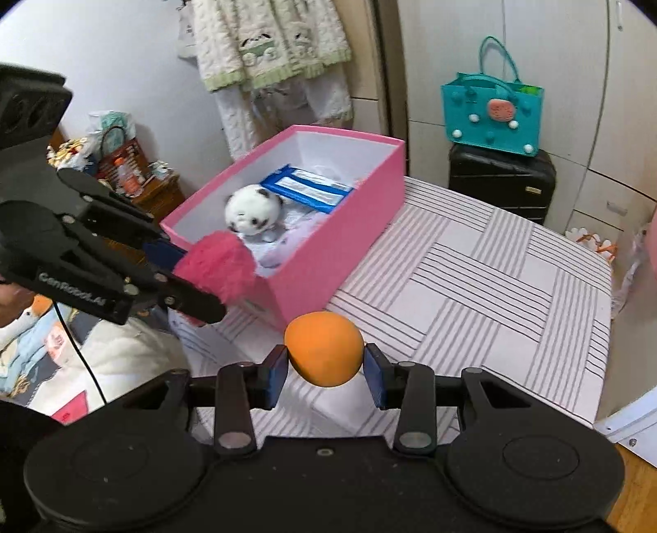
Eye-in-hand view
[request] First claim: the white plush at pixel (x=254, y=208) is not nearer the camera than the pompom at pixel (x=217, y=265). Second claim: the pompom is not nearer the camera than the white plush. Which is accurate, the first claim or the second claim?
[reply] the first claim
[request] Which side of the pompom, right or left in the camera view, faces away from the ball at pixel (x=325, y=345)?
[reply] left
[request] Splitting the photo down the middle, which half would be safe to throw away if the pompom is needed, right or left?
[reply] right
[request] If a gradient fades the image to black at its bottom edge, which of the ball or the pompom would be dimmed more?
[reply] the ball
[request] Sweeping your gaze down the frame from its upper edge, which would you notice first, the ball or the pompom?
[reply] the pompom
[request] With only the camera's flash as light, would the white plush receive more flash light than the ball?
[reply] no
